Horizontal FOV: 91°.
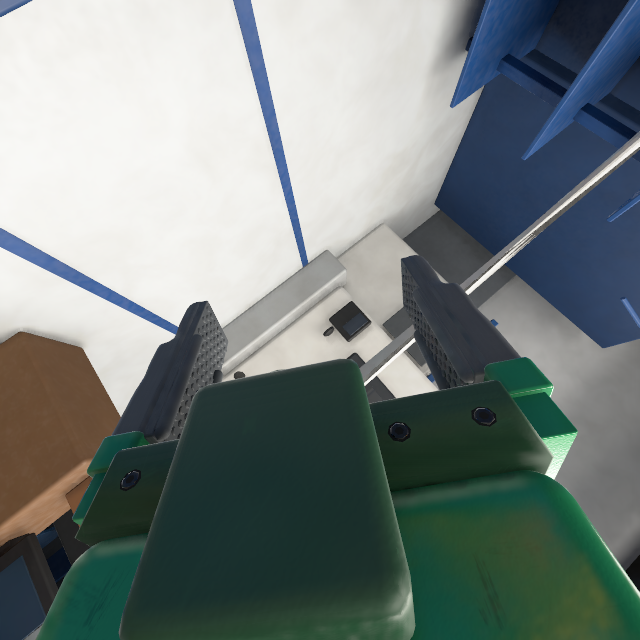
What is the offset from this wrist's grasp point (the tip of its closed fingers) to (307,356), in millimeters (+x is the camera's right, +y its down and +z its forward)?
(-112, 352, 2772)

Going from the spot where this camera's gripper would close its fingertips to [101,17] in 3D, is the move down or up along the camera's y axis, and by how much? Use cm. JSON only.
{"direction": "up", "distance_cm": 90.2}

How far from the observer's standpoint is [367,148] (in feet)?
7.537

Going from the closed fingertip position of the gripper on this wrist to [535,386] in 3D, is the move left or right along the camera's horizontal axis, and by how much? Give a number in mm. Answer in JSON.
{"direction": "right", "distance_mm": 59}

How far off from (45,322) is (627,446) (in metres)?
5.463

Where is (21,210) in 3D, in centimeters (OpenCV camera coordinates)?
(-112.7, -41.4, 117.6)

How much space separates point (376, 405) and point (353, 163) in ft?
8.390

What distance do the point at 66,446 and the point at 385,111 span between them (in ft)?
8.587

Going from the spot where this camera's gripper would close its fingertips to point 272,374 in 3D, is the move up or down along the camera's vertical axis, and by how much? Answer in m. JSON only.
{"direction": "down", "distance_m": 0.019}

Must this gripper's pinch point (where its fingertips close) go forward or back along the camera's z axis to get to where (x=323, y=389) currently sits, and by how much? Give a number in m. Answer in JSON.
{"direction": "back", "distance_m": 0.107}

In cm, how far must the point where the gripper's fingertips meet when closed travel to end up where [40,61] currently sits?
135.6

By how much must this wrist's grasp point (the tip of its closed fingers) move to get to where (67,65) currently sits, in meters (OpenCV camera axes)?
(-0.778, -0.781, 0.809)

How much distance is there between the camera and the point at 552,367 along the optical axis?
3.845m

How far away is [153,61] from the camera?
1.097 metres

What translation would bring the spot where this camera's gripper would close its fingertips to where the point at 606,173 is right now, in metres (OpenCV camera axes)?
(0.260, -0.121, 0.118)

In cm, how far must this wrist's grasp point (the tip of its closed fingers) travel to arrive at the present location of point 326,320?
286.7

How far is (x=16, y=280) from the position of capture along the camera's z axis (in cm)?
136.0

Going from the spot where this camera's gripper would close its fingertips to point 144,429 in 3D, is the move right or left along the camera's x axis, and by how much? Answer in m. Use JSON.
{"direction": "left", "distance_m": 0.048}

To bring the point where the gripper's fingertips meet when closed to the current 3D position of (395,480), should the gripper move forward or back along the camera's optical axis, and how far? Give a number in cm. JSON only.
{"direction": "back", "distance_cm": 9.9}

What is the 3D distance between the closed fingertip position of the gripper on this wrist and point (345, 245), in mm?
3298
